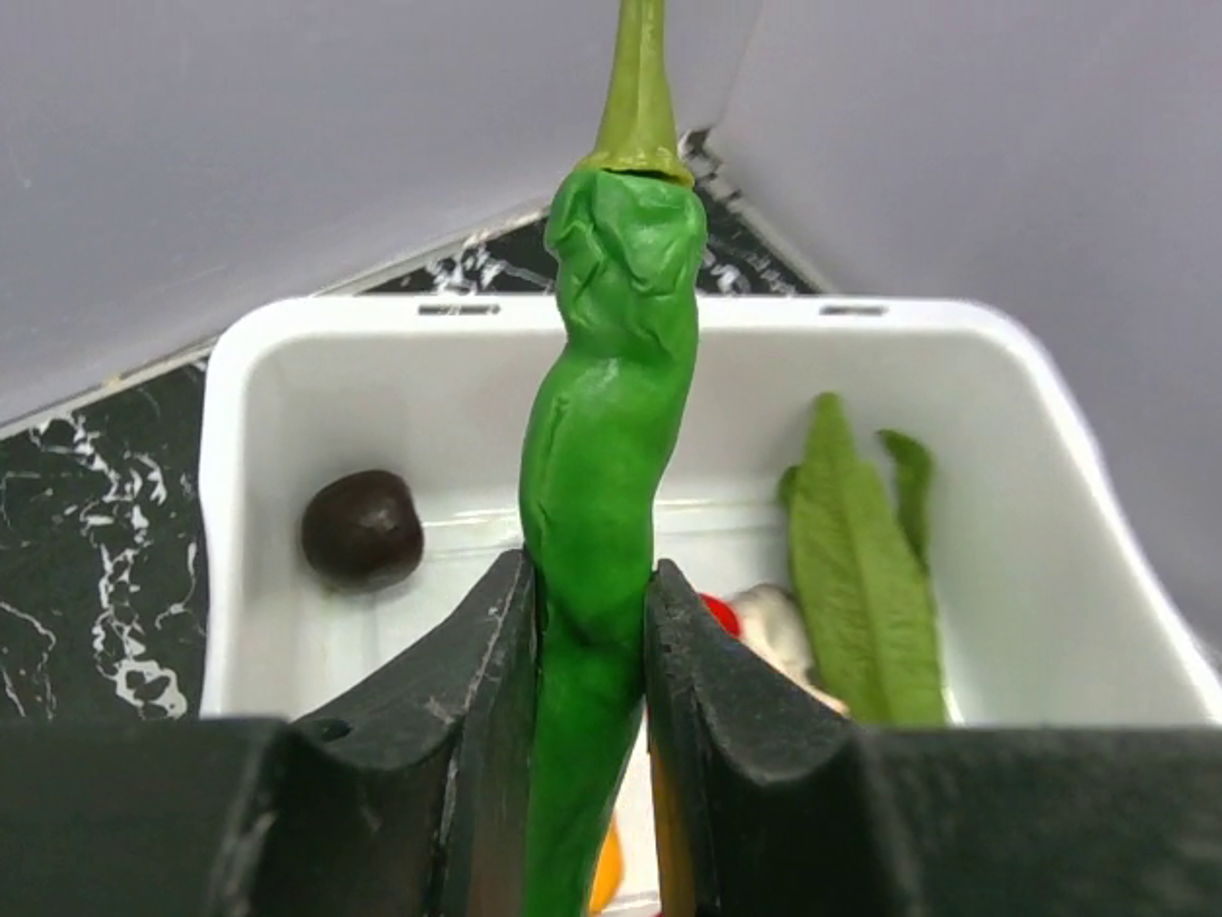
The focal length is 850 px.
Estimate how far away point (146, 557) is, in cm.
45.0
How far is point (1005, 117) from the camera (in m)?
0.548
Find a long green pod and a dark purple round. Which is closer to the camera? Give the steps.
Long green pod: at (625, 215), depth ≈ 11.5 cm
Dark purple round: at (360, 526), depth ≈ 42.8 cm
Compare the depths: 11.5 < 42.8
Answer: long green pod
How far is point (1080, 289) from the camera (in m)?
0.557
